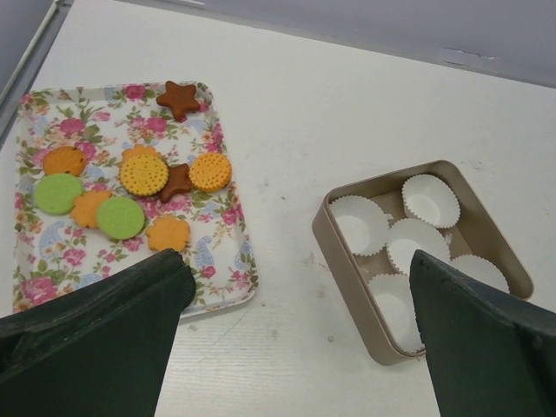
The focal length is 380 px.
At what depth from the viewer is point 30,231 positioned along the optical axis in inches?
15.10

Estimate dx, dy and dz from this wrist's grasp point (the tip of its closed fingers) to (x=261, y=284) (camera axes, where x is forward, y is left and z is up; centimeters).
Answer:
(24.7, 2.4, -6.1)

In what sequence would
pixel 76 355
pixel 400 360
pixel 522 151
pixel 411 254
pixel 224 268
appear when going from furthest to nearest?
pixel 522 151
pixel 411 254
pixel 224 268
pixel 400 360
pixel 76 355

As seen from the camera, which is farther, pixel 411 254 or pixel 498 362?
pixel 411 254

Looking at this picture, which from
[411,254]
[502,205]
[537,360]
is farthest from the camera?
[502,205]

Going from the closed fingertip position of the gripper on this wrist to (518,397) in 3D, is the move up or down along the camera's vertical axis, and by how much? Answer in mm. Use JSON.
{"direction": "down", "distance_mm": 16}

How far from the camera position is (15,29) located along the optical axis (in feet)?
1.667

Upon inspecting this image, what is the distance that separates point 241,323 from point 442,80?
50.4cm

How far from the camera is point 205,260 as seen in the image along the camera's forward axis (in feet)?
1.301

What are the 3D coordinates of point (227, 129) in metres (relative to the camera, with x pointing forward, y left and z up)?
(0.487, 0.064, 0.101)

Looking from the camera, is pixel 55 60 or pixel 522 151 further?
pixel 522 151

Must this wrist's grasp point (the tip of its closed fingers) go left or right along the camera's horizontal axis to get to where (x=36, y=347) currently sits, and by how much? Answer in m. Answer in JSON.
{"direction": "left", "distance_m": 0.051}

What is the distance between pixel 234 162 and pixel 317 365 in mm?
249

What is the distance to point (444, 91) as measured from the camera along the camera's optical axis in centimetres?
59.2

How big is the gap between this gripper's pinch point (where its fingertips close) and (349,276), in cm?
23.9

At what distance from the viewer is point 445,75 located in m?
0.612

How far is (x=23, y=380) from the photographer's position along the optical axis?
69 mm

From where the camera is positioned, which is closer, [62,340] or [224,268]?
[62,340]

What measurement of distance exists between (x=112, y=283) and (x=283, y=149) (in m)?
0.393

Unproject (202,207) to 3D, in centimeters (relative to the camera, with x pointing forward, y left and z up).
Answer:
(42.5, 8.2, 0.1)

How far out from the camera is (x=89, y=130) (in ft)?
1.481

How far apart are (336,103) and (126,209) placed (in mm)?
318

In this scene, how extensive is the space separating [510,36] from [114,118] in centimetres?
63.5

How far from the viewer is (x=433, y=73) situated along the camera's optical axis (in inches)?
24.07

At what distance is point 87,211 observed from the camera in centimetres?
38.8

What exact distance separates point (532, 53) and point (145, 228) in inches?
27.57

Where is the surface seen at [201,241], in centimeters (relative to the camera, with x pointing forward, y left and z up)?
(40.6, 8.1, -3.5)
